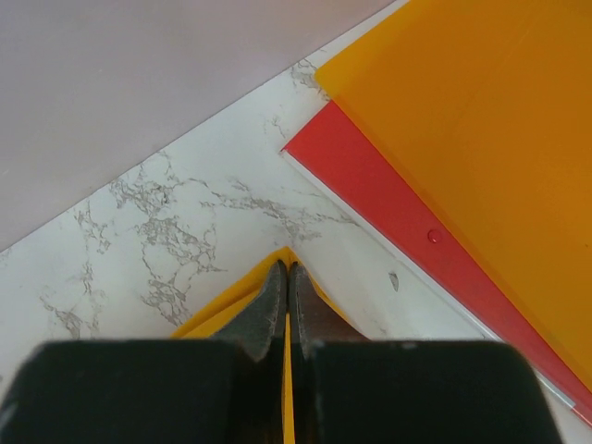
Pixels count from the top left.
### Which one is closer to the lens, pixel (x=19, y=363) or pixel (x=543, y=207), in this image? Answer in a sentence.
Pixel (x=543, y=207) is closer to the camera.

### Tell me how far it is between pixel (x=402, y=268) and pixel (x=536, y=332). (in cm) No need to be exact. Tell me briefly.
About 8 cm, straight-line.

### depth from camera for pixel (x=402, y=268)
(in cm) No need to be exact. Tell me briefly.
Close to 24 cm.

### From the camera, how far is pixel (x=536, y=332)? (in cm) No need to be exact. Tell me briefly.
Depth: 21 cm.

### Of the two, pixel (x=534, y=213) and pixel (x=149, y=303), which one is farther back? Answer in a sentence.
That's pixel (x=149, y=303).

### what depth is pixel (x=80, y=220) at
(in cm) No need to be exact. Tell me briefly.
Somewhere near 29 cm.

